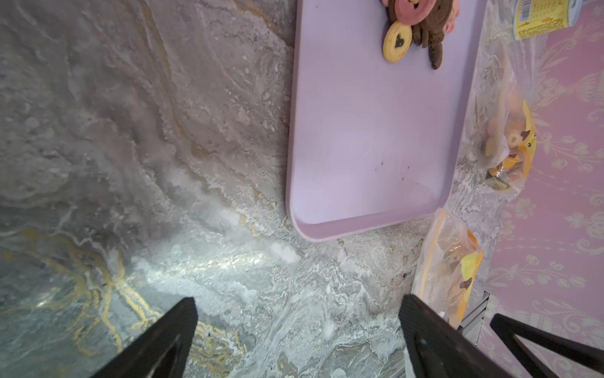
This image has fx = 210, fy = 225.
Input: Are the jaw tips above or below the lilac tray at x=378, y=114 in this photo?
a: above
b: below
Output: b: below
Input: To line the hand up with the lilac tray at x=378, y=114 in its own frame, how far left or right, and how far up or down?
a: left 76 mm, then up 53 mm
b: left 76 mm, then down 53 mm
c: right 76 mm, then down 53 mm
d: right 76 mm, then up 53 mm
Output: d: right 76 mm, then up 53 mm
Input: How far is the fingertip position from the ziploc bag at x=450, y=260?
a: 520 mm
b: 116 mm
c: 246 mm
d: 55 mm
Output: c: 246 mm
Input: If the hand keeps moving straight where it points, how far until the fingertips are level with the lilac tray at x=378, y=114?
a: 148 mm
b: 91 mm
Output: a: 148 mm
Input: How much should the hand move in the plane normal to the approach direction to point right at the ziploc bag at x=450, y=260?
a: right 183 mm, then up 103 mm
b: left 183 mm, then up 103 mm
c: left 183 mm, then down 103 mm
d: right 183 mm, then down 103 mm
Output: d: right 183 mm, then down 103 mm
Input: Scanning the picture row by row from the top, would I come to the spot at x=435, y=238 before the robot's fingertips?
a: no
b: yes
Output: b: yes
